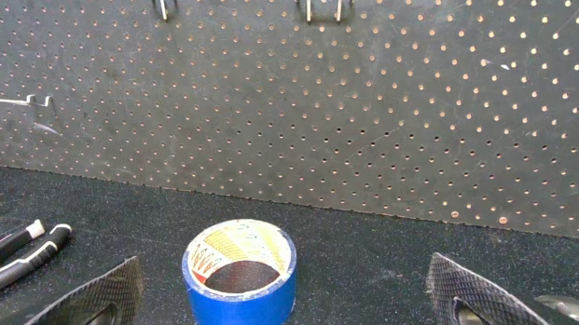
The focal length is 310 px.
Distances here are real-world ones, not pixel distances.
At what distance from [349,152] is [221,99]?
15.9cm

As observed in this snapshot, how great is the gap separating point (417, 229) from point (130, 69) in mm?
386

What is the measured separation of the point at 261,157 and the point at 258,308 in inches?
7.48

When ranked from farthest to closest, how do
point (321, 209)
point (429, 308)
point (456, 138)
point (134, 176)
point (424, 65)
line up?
point (134, 176) → point (321, 209) → point (456, 138) → point (424, 65) → point (429, 308)

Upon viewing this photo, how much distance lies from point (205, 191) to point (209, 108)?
0.117 m

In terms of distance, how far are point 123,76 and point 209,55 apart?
0.118m

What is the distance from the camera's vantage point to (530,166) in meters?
0.319

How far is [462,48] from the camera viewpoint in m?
0.286

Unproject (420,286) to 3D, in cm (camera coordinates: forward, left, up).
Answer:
(28.4, -12.2, -11.6)

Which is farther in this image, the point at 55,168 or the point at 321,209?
the point at 55,168

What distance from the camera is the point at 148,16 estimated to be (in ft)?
1.078

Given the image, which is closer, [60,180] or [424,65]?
[424,65]

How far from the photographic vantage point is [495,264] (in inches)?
12.09

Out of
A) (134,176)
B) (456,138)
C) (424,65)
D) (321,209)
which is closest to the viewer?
(424,65)

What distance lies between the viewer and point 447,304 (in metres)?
0.088

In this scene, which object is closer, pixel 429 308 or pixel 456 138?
pixel 429 308

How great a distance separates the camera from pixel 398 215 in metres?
0.370

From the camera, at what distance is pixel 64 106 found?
398 millimetres

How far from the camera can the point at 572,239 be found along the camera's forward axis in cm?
33.9

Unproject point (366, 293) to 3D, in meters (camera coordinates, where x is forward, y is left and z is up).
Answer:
(0.276, -0.070, -0.119)

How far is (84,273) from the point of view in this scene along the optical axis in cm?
28.9

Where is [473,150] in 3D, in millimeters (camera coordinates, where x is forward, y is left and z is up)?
(323, -193, 13)

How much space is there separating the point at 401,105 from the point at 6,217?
47.4 centimetres
